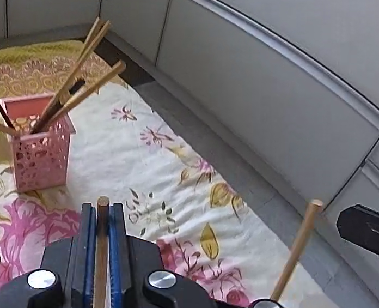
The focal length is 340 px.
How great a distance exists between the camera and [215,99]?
1011 millimetres

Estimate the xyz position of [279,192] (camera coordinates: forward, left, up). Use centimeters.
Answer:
(99.1, -27.8, -11.6)

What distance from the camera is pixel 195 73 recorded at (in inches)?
40.69

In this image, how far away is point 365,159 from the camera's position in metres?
0.719

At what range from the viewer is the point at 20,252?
1.103ft

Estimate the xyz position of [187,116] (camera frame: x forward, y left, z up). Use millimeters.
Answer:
(1147, 5, 127)

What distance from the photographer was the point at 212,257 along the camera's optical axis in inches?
16.29

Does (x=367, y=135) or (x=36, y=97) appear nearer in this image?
(x=36, y=97)

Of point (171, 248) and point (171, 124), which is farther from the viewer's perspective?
point (171, 124)

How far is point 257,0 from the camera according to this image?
2.563 feet

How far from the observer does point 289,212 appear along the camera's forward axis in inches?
37.90

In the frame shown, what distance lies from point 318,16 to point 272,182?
0.496 m

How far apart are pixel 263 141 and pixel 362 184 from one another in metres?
0.309

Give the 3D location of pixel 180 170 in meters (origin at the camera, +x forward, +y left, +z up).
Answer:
(0.503, 0.013, -0.024)

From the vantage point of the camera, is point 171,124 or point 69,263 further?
point 171,124

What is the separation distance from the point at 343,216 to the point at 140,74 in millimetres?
1158

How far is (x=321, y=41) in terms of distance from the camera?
704mm

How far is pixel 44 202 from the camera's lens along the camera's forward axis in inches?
15.59

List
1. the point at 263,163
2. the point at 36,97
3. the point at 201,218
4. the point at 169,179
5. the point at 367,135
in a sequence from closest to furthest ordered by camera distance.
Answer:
1. the point at 36,97
2. the point at 201,218
3. the point at 169,179
4. the point at 367,135
5. the point at 263,163

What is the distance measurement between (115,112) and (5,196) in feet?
0.804

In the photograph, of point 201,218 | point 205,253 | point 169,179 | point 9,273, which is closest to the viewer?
point 9,273

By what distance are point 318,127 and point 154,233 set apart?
548mm

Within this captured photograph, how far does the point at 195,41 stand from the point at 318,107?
428 mm
